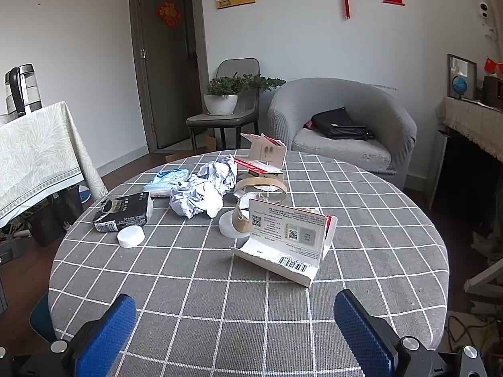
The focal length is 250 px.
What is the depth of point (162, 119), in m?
2.481
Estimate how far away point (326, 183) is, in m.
0.349
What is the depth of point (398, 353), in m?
0.062
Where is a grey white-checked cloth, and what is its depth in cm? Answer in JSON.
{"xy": [237, 361], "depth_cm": 14.2}
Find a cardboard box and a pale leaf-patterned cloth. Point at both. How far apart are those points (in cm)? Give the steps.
Cardboard box: pixel (289, 242), depth: about 21.6 cm
Pale leaf-patterned cloth: pixel (36, 154), depth: about 57.3 cm
Difference across the image: about 70.9 cm
Depth difference = 57.3 - 21.6 = 35.7 cm
Straight-line distance = sqrt(difference across the image^2 + depth difference^2) = sqrt(70.9^2 + 35.7^2) = 79.4 cm
